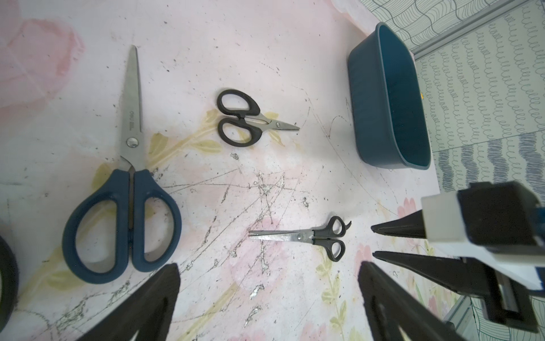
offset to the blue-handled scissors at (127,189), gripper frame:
left: 4.0 inches, then up: 0.5 inches, then forward: 2.1 inches
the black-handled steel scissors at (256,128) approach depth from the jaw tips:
5.9 inches
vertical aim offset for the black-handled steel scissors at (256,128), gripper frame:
up: 1.0 inches
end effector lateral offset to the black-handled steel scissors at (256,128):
left: 0.6 inches
